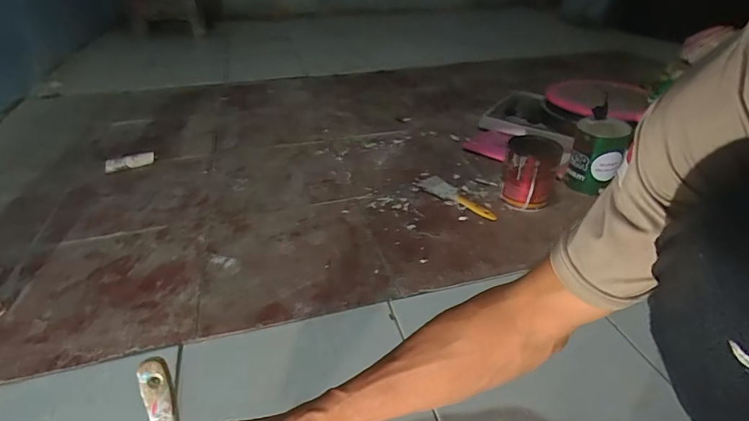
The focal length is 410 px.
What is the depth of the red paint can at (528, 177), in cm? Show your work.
Edge pixels: (538, 135), (520, 209)
True size ≈ 15.6 cm
Size in the image = √((538 − 520)² + (209 − 135)²) = 76 px
Depth = focal length × true size / size in the image = 410 × 15.6 / 76 = 84.2 cm
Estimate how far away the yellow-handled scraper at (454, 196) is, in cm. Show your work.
Edge pixels: (418, 181), (497, 218)
True size ≈ 18.4 cm
Size in the image = √((497 − 418)² + (218 − 181)²) = 87 px
Depth = focal length × true size / size in the image = 410 × 18.4 / 87 = 86.7 cm
